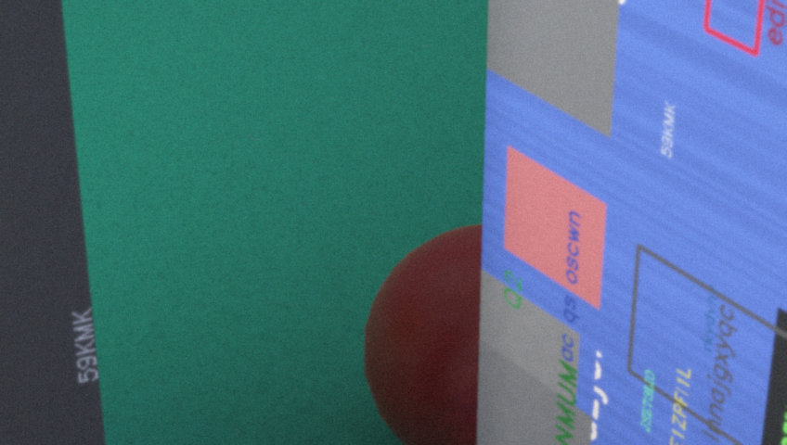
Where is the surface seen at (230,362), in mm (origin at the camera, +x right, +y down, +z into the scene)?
(-41, 35, 512)

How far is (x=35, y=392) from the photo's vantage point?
0.340 metres

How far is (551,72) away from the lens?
346 mm

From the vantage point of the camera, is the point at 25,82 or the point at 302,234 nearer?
the point at 25,82

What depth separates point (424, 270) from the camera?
45.5cm

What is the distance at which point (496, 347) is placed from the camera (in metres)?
0.388

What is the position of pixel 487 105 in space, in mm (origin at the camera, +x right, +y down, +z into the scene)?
(17, -21, 363)

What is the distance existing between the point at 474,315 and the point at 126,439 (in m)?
0.097

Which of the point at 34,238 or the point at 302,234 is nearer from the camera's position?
the point at 34,238

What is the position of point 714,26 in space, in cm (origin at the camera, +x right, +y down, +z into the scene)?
(4.9, -3.0, 31.0)

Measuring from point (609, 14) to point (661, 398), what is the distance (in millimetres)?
69

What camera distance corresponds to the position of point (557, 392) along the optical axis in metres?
0.377

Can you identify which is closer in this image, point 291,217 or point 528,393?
point 528,393

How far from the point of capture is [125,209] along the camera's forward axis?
57.2 cm

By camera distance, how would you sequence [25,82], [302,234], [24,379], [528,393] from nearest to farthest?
[25,82]
[24,379]
[528,393]
[302,234]

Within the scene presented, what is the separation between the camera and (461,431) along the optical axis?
44.6cm

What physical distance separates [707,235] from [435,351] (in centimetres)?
12.5

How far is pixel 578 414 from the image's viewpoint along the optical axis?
374 mm

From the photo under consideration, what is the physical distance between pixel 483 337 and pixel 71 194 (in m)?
0.099

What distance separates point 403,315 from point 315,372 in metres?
0.064

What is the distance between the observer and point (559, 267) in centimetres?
36.3

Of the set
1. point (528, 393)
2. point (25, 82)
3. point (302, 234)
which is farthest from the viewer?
point (302, 234)

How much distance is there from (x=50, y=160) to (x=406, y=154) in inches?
11.19
